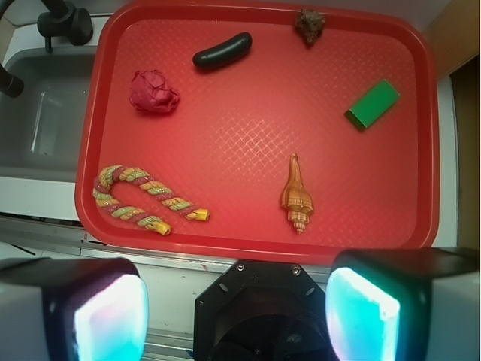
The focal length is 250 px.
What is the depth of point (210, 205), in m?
0.282
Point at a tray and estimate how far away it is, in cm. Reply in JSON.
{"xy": [249, 218], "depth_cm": 27.9}
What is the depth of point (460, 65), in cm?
24.1
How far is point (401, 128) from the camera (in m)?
0.282
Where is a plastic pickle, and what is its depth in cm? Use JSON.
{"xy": [222, 50], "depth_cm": 27.7}
